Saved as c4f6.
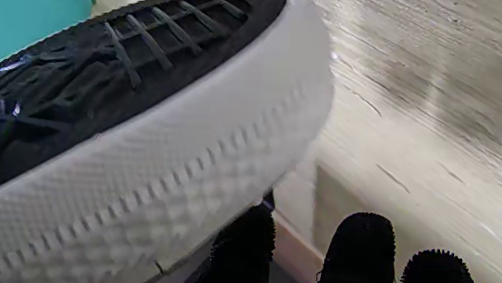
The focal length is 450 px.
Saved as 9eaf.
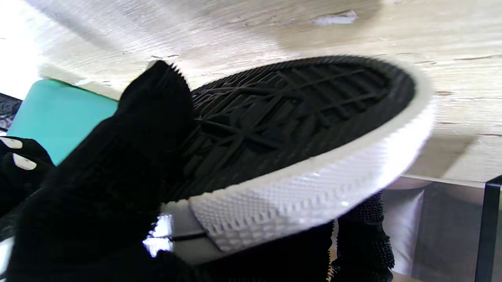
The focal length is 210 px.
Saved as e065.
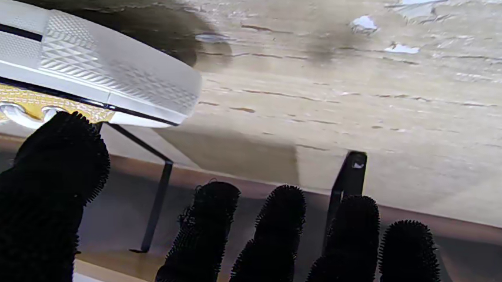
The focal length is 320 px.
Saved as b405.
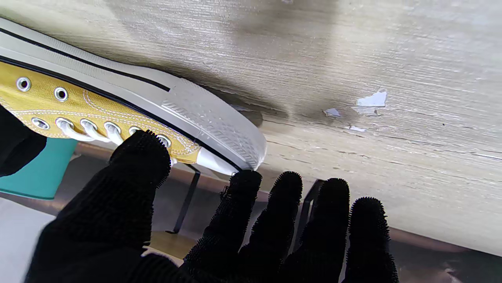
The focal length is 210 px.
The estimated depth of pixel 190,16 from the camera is 9.8 centimetres.
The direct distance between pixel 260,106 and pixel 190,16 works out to 7.4 centimetres.
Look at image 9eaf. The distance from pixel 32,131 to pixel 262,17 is 34.3 centimetres.
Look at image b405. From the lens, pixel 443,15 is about 6.6 centimetres away.
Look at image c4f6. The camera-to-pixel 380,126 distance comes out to 19.9 centimetres.
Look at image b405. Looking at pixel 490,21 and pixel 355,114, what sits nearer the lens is pixel 490,21.
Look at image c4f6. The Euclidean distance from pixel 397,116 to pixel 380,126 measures 1.6 centimetres.
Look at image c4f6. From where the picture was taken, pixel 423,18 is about 13.4 centimetres away.
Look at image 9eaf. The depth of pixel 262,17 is 10.3 centimetres.
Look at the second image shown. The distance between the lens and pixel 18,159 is 14.7 centimetres.
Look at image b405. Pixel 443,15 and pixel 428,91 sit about 3.9 centimetres from each other.
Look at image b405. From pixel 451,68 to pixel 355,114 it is 5.0 centimetres.
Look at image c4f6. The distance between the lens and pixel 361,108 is 19.8 centimetres.
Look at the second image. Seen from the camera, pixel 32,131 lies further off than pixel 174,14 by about 16.4 centimetres.
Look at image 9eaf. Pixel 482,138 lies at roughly 15.6 centimetres from the camera.
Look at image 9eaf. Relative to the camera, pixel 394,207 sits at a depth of 36.8 centimetres.
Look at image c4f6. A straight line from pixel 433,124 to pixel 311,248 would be 31.8 centimetres long.
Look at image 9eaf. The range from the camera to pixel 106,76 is 25.7 centimetres.
